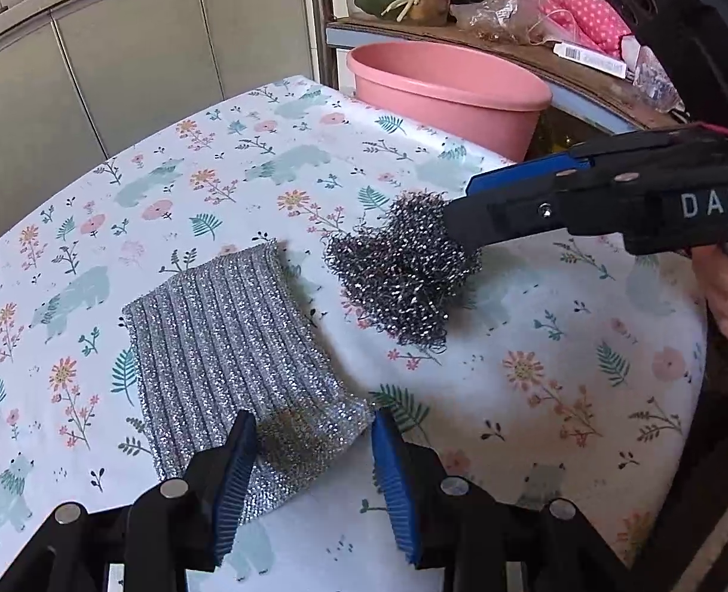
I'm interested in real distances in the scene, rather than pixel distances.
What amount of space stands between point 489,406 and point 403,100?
26.6 cm

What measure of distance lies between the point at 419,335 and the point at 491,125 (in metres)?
0.24

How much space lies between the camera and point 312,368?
14.5cm

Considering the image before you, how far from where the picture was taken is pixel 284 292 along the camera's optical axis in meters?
0.17

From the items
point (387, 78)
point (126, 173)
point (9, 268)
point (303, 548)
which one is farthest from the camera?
point (387, 78)

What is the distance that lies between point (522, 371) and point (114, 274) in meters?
0.23

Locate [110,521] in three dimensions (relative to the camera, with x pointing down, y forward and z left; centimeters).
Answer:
(5.2, 5.9, 5.8)

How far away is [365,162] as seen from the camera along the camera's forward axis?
0.26 metres

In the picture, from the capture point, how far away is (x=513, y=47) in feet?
1.43

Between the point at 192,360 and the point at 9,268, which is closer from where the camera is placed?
the point at 192,360

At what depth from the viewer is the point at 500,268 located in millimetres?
190

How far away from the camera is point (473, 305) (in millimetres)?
174

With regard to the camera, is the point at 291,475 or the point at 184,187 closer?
the point at 291,475

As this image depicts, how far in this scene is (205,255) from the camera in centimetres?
19.7

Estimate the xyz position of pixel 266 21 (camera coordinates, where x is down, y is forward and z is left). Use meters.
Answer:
(-0.862, 0.880, 0.262)

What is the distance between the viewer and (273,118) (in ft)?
1.01

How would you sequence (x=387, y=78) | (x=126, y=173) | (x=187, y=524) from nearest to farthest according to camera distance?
(x=187, y=524), (x=126, y=173), (x=387, y=78)

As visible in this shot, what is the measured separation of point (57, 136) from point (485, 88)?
90.8cm

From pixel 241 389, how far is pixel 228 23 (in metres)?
1.11

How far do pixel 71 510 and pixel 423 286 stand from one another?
0.462 ft

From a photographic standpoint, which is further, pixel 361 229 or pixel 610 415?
pixel 361 229

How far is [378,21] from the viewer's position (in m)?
0.52

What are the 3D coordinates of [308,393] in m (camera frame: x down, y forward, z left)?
(0.037, 0.137, 0.021)
